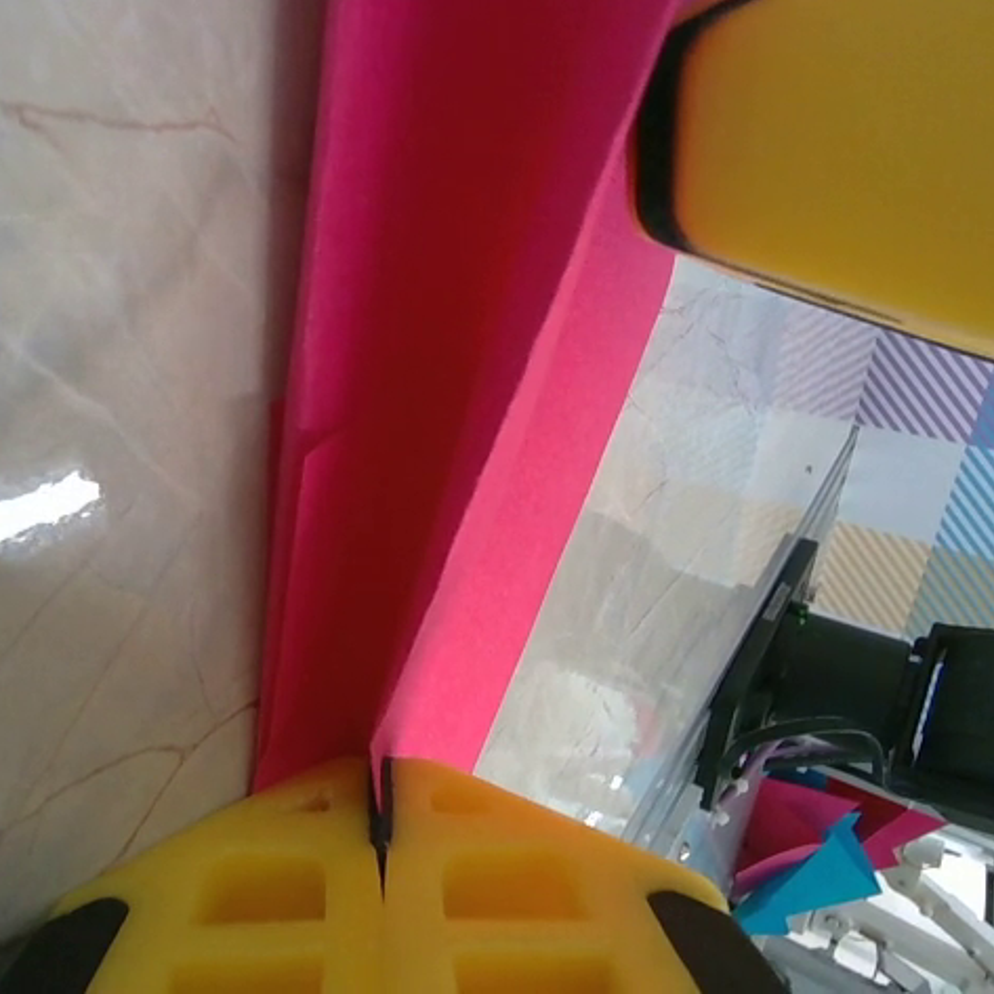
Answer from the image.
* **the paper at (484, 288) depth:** 7.0 cm
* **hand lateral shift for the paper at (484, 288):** Right by 0.8 cm
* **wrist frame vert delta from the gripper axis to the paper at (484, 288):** Up by 5.7 cm
